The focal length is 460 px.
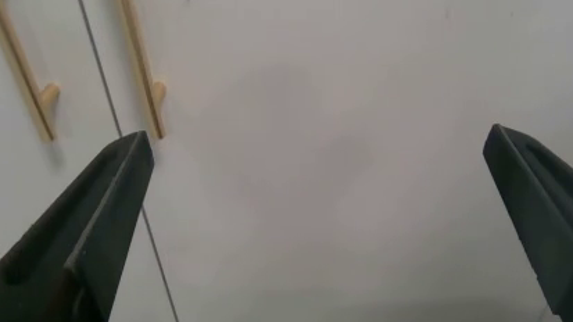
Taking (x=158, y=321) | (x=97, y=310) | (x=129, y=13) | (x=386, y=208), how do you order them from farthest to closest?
(x=158, y=321)
(x=386, y=208)
(x=129, y=13)
(x=97, y=310)

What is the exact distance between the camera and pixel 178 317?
1.639 feet

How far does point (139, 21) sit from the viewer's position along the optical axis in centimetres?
28.7

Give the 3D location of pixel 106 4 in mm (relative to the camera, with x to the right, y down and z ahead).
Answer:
(-113, -98, 283)

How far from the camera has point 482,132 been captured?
1.137ft

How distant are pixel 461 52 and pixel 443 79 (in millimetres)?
23

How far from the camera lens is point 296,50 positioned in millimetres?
302

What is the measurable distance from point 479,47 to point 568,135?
0.378 feet

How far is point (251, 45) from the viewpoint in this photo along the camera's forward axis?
0.299 m

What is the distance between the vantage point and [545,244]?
99 millimetres

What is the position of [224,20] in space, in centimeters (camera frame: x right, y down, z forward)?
(-4.0, -9.0, 28.8)

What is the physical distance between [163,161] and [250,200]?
80 millimetres

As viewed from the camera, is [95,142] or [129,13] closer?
[129,13]

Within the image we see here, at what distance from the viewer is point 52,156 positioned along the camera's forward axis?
356 mm

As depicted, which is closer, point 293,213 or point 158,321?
point 293,213

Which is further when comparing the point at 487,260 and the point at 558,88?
the point at 487,260

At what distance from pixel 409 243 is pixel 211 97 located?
234mm

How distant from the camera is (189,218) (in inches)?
15.82

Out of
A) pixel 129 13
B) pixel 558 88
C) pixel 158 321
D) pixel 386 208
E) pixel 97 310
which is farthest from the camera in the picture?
pixel 158 321

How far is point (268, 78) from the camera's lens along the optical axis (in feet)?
1.034

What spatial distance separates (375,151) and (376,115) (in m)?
0.034

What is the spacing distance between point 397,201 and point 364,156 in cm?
6.2

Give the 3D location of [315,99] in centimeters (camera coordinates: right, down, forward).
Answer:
(2.1, -4.5, 32.6)
